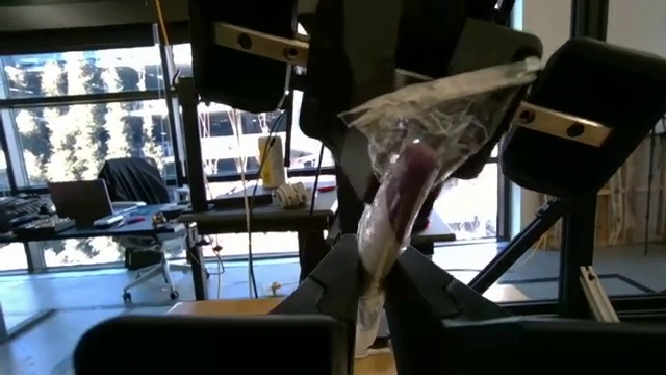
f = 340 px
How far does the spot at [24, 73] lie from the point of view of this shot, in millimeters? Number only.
3120

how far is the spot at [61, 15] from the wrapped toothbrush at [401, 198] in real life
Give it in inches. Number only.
161.1

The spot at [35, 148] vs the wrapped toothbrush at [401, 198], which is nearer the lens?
wrapped toothbrush at [401, 198]

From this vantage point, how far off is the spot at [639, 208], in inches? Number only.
120.0

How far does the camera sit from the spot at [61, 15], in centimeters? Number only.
296.0

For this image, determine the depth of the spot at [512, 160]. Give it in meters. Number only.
0.154

